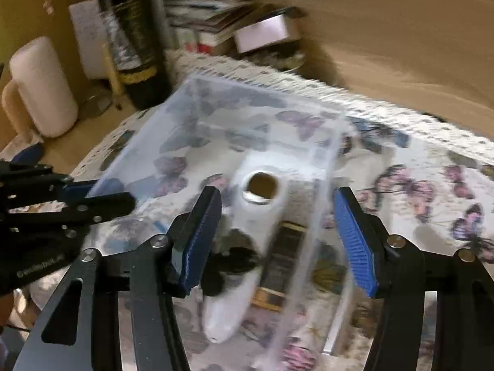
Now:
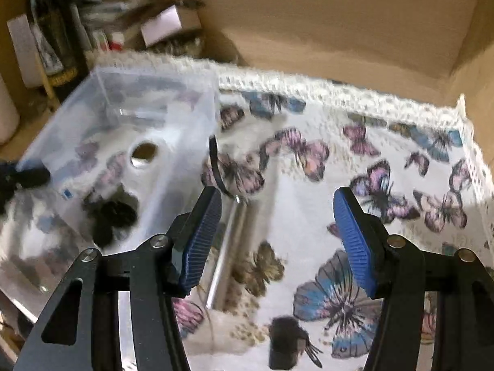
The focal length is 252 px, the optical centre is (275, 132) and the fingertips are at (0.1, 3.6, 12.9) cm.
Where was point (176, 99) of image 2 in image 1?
[278, 119]
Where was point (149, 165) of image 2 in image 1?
[268, 202]
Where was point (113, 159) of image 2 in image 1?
[208, 181]
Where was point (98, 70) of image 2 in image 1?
[193, 77]
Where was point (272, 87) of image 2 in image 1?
[379, 117]
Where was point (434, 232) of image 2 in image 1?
out of view
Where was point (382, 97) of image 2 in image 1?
[477, 137]
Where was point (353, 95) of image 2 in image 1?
[452, 133]
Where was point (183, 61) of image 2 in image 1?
[285, 76]
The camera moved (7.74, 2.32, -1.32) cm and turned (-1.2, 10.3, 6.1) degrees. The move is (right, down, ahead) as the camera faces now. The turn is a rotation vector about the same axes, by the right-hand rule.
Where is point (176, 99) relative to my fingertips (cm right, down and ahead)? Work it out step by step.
Match in image 1: (278, 119)
Lens distortion: too large to triangulate
Depth by eye: about 25.8 cm
Right of the camera: about -10.8 cm
Down from the camera: about -3.5 cm
From the fingertips = (right, down, depth) - fingertips = (-10.8, -3.5, 25.8) - (0.1, 3.6, 12.9) = (-10.9, -7.1, 12.9) cm
Between the fingers? no
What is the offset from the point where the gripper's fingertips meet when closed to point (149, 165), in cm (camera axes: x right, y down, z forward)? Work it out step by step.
Match in image 1: (268, 202)
Lens distortion: too large to triangulate
Depth by eye: about 19.8 cm
Right of the camera: about -10.9 cm
Down from the camera: about 2.9 cm
From the fingertips = (right, down, depth) - fingertips = (-10.9, 2.9, 19.8) - (0.1, 3.6, 12.9) = (-11.0, -0.7, 6.9) cm
Between the fingers? no
